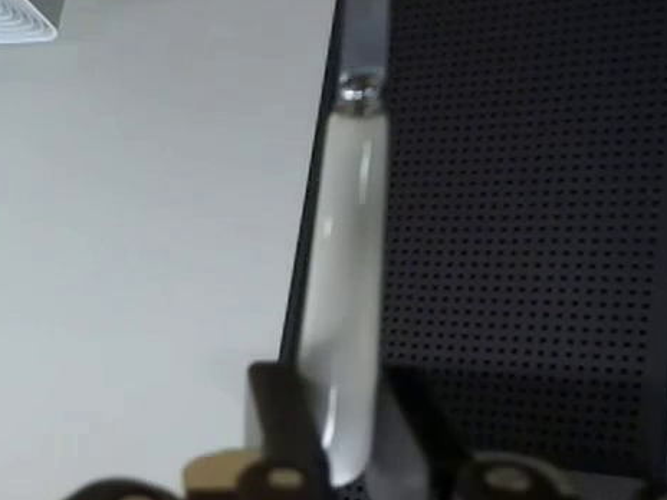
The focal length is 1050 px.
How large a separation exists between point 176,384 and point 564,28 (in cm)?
45.5

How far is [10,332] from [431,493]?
998 millimetres

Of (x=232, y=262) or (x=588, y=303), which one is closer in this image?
(x=588, y=303)

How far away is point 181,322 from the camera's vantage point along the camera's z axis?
997mm

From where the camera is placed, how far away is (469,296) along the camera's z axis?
873mm

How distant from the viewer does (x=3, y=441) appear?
3.414 feet

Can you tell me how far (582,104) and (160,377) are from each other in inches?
17.31

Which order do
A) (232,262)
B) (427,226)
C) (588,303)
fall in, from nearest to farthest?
1. (588,303)
2. (427,226)
3. (232,262)

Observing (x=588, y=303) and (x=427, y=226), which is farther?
(x=427, y=226)

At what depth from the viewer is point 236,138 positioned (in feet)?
3.358

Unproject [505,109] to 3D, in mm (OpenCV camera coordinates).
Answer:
(135, -113, 905)

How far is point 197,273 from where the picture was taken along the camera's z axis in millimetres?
1004

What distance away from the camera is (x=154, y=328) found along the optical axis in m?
1.008

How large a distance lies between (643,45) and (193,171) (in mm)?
410

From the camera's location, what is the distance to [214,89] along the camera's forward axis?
104.5 centimetres

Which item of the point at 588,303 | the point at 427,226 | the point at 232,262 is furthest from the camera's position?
the point at 232,262

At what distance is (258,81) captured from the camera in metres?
1.029

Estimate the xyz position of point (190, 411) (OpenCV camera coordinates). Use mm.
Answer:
(-133, 151, 971)

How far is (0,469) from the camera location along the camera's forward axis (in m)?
1.034

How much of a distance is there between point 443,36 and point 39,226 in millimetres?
455

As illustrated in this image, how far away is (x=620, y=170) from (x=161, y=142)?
43.6 centimetres

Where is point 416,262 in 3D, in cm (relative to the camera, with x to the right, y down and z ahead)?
(6.6, 1.1, 89.8)
